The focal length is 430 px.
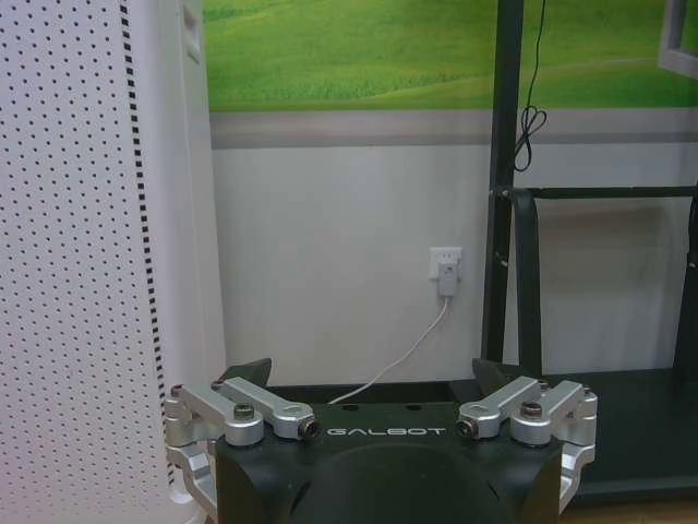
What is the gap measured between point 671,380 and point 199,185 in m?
1.213

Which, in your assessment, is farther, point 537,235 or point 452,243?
point 452,243

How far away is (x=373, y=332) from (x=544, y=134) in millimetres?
655

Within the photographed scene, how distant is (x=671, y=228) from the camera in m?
1.112

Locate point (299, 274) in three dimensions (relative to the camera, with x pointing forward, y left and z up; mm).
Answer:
(1095, 133, -16)

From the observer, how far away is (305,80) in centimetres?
100.3

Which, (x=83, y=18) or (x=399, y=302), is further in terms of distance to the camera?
(x=399, y=302)

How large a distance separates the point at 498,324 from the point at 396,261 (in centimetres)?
29.1

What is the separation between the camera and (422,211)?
42.36 inches

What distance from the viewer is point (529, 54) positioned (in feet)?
3.325

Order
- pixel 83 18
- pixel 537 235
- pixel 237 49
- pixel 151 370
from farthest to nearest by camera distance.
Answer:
pixel 237 49
pixel 537 235
pixel 151 370
pixel 83 18

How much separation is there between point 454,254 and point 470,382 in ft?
1.072

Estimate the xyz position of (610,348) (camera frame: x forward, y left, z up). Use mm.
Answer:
(1171, -711, -222)

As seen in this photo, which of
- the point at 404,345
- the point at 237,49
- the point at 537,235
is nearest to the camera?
the point at 537,235

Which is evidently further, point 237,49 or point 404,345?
point 404,345

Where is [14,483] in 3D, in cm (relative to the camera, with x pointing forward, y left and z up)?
(60.7, 48.0, -30.6)

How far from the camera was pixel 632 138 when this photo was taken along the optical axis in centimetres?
106.3

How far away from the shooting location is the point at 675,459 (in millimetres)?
804

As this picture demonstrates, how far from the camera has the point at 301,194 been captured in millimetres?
1055

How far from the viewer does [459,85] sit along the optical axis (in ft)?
3.349

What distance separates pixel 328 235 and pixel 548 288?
23.39 inches

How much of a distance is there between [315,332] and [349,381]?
0.541ft

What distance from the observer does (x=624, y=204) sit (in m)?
1.093
